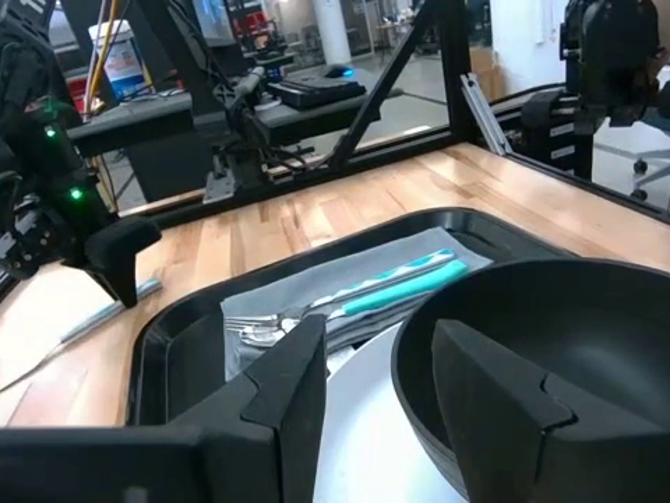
[request] What margin of depth does point (459, 78) have over point (48, 298)? Round it.
[reply] Approximately 13 centimetres.
[request] For this image, determine the depth of point (97, 196). Round it.
[reply] Approximately 45 centimetres.
[request] Depth check: which is nearer the camera, point (304, 84) or point (143, 246)?
[reply] Point (143, 246).
[request] Is point (217, 211) or point (164, 140) the nearer one?
[reply] Point (217, 211).
